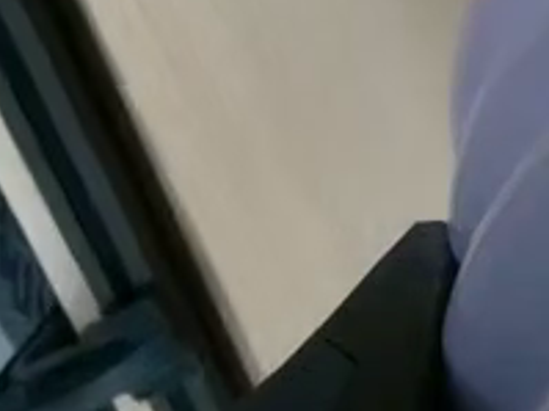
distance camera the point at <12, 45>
211 mm
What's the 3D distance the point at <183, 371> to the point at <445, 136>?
99 mm
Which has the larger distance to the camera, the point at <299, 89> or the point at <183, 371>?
The point at <183, 371>
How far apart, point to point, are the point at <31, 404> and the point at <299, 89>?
122 mm
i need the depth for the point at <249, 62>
171 mm
